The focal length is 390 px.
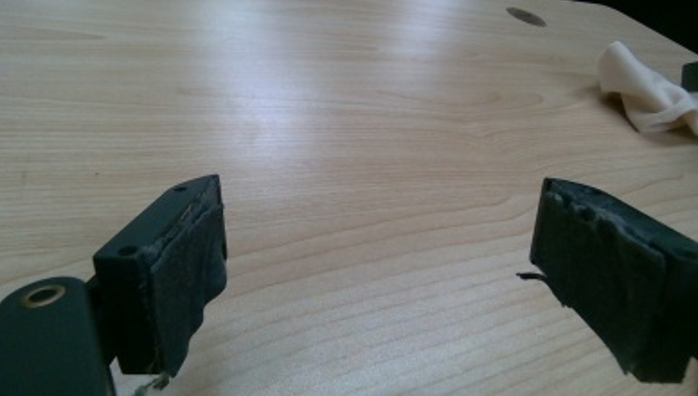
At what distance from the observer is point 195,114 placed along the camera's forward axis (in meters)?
0.185

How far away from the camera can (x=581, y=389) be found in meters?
0.136

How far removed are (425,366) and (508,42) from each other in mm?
341

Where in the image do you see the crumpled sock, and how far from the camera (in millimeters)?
(653, 92), 295 millimeters

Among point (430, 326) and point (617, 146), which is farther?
point (617, 146)

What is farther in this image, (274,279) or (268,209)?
(268,209)

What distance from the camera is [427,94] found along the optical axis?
0.841ft

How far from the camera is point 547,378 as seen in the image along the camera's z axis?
13.6 centimetres

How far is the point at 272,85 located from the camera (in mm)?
219

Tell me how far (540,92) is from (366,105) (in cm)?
16.2

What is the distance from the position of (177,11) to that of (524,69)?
0.274 meters

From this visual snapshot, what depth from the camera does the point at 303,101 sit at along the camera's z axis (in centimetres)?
21.5

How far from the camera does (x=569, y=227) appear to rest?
0.281ft

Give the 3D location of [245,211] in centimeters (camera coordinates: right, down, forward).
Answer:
(-4.1, 0.5, 15.3)

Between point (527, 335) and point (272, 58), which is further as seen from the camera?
point (272, 58)

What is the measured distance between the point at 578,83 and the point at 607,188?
0.151 metres

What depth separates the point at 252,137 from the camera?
0.184 m

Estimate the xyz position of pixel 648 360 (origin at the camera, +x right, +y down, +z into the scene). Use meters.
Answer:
(0.053, 0.029, 0.070)
